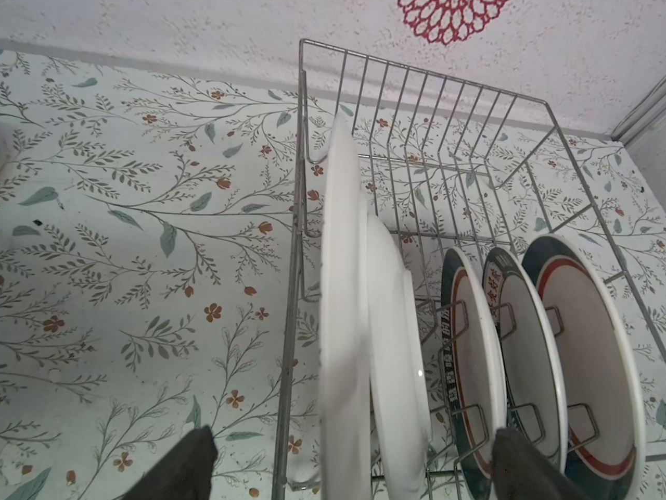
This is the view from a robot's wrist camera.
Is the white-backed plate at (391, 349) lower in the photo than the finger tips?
no
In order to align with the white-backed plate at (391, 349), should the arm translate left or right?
right
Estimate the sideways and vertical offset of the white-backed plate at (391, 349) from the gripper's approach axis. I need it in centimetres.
2 cm right; 4 cm down
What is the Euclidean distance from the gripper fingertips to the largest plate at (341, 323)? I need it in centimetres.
4 cm
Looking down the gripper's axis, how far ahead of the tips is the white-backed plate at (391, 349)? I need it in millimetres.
77 mm
